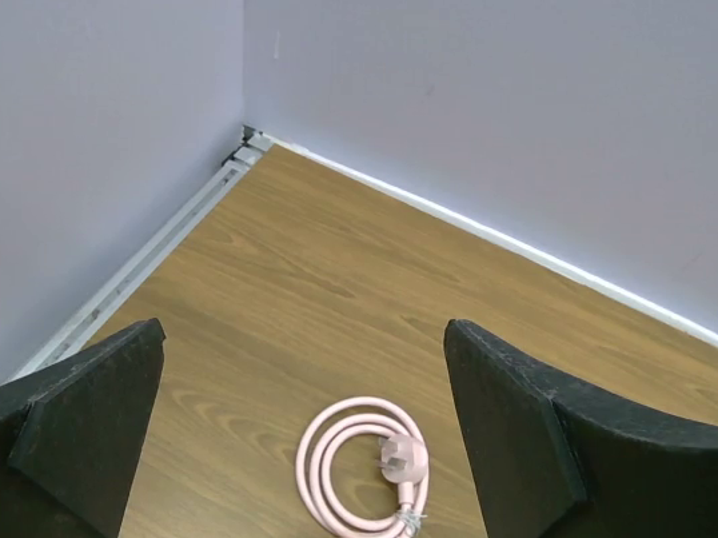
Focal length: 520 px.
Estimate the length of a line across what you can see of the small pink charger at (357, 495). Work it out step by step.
Physical span ≈ 9.4 cm
Endpoints: (298, 487), (424, 505)
Apparent span = √((424 - 298)² + (505 - 487)²) = 127 px
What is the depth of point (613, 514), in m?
0.066
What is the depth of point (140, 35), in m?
0.420
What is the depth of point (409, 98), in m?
0.528
